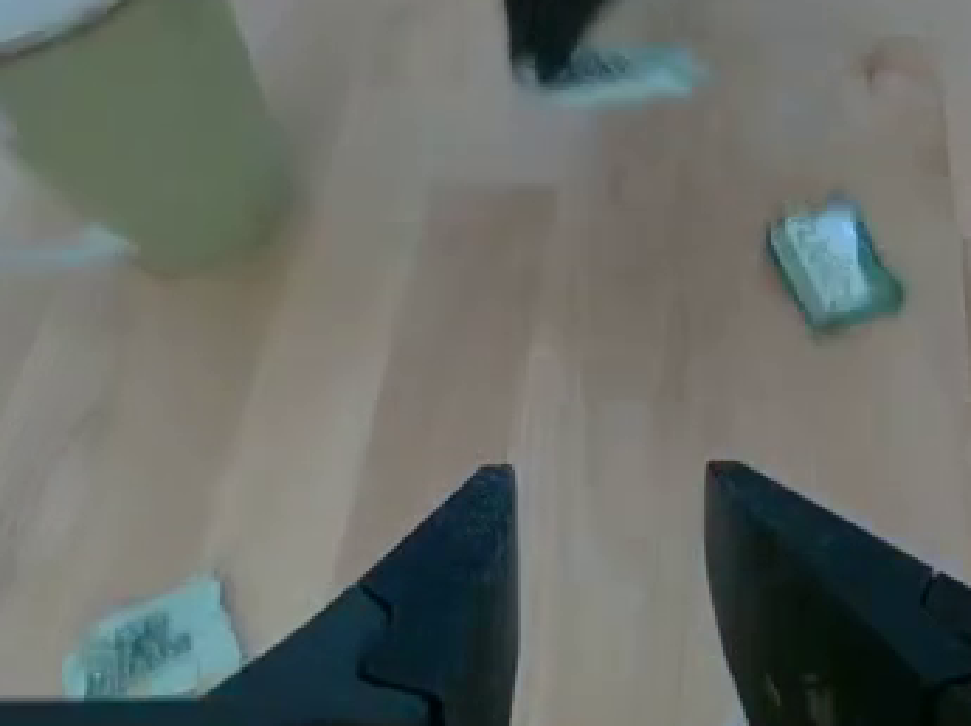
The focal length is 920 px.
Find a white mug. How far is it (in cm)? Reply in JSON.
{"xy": [52, 4], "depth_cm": 25.5}
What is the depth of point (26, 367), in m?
0.338
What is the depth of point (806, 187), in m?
0.327
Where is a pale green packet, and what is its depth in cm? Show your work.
Pixel: (845, 291)
Opposite edges: (793, 290), (874, 245)
Apparent size = √((874 − 793)² + (290 − 245)²) = 93 px
Actual size ≈ 3.2 cm
Depth = focal length × actual size / apparent size = 920 × 3.2 / 93 = 31.7 cm
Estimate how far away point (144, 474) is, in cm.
30.7
